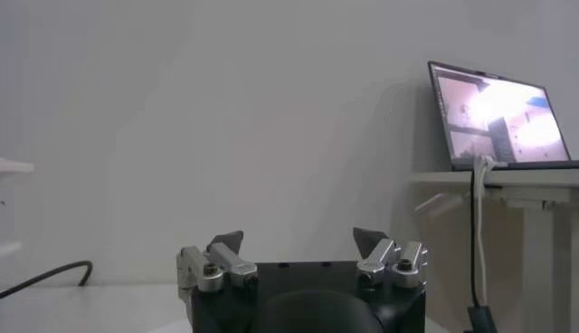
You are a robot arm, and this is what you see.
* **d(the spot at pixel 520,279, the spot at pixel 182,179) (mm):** 672
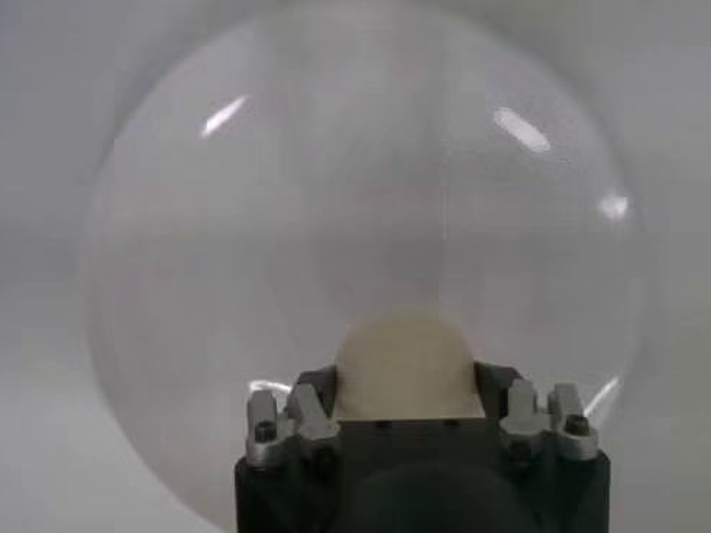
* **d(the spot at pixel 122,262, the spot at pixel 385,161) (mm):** 160
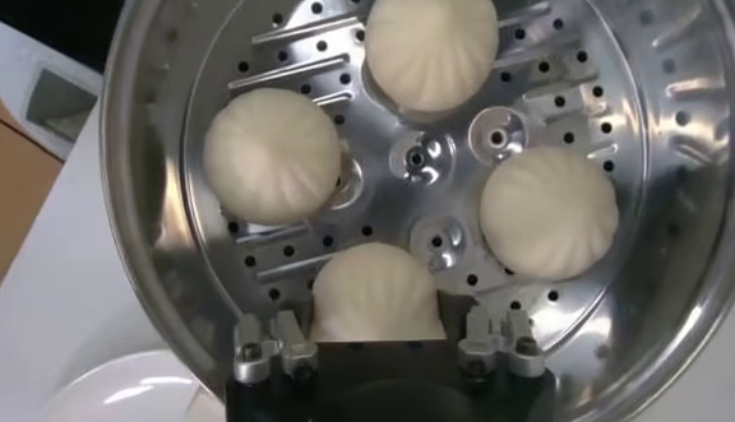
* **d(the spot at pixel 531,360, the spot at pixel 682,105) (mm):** 171
